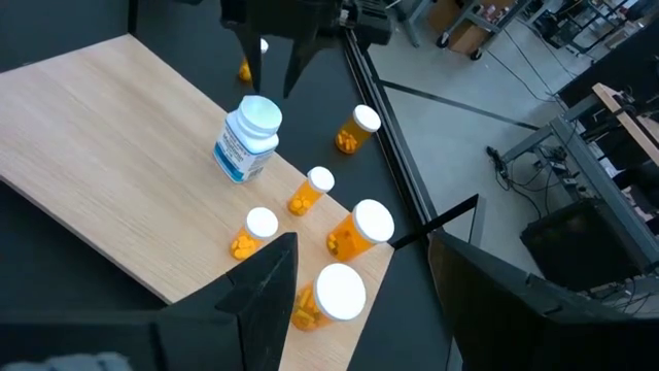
If the camera's far clipping plane were pulled steadily inward, which of the small amber bottle near <362, 124> or the white cap near <340, 289> would get clipped first?
[A] the white cap
[B] the small amber bottle
-> B
Suppose the photo is turned upside down. Does the white cap near <340, 289> end up nearer the bottom than the white bottle near <248, 139>?
[A] no
[B] yes
-> A
If the white bottle near <248, 139> is struck on the side facing away from the small amber bottle near <362, 124>, which way does it get knocked from the camera's view, right or left?
[A] left
[B] right
-> B
If a printer prints this photo starting from its top edge, which of the white cap near <340, 289> or the small amber bottle near <362, 124> gets printed first?
[A] the white cap
[B] the small amber bottle
-> B
Which would a vertical shutter slit moving right-to-left across the frame expose last, the small amber bottle near <362, 124> or the white bottle near <248, 139>?
[A] the white bottle
[B] the small amber bottle
-> A
